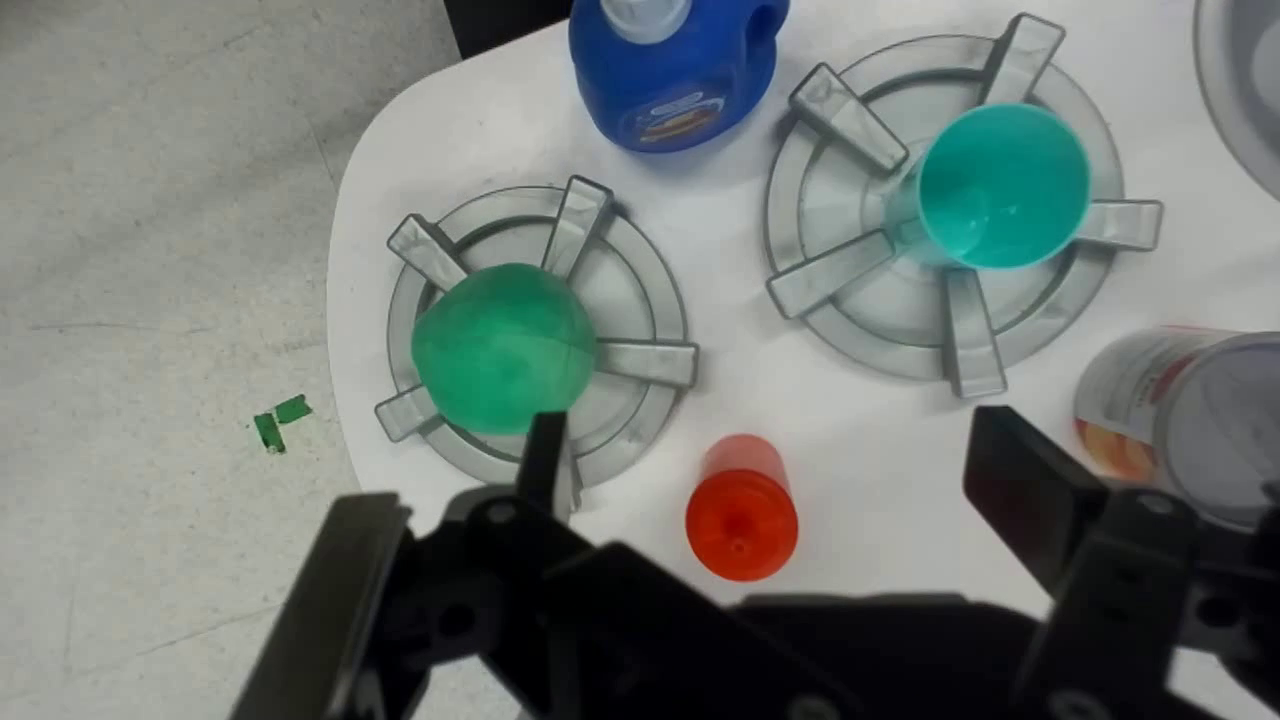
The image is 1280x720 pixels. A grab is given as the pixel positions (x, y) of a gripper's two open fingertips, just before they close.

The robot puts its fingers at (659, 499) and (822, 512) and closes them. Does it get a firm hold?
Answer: Yes

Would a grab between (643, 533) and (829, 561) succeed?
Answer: Yes

